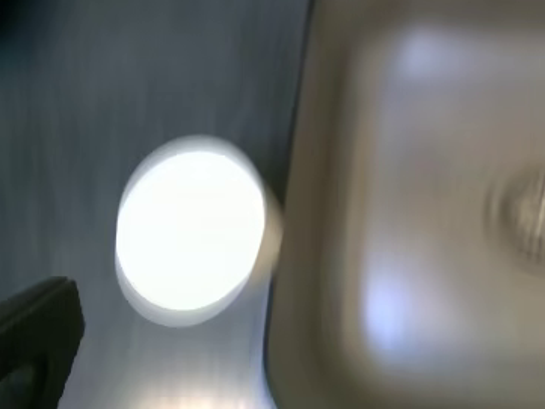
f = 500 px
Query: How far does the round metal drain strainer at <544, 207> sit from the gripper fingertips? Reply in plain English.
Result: The separation between the fingertips and the round metal drain strainer at <544, 207> measures 286 mm.
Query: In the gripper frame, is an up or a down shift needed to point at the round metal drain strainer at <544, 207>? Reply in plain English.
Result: To aim directly at the round metal drain strainer at <544, 207>, the end effector must shift, in its own frame, down.
